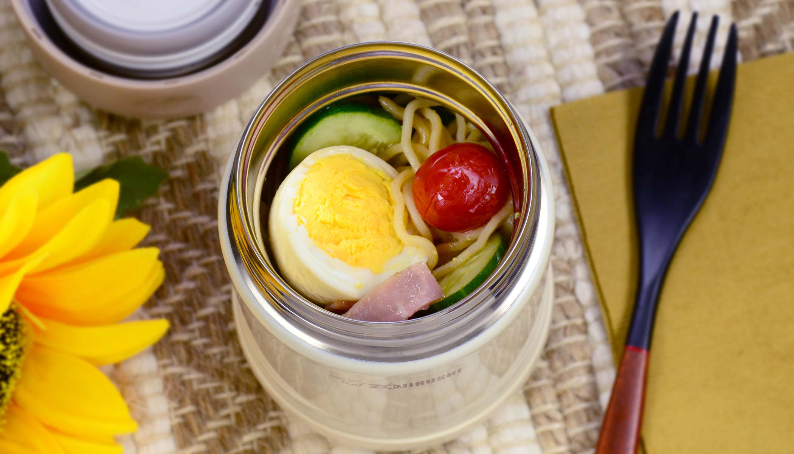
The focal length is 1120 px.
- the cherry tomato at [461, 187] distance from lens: 31cm
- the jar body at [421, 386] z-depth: 32cm
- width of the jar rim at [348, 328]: 8cm
